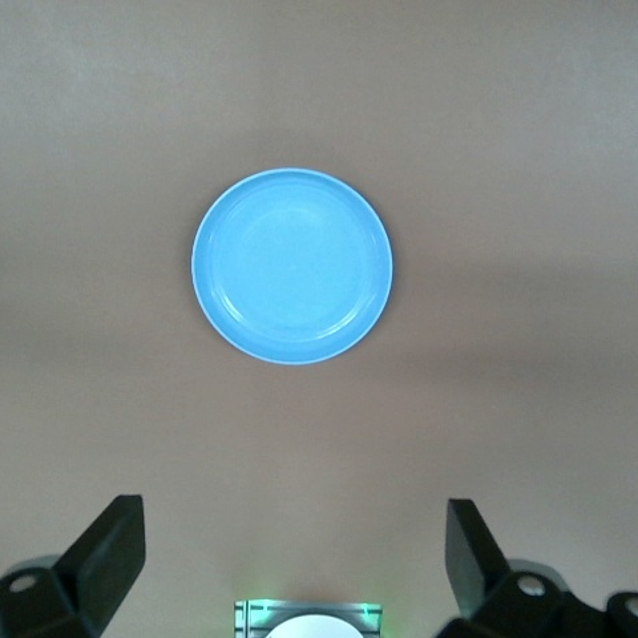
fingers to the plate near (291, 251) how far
About 37.9 cm
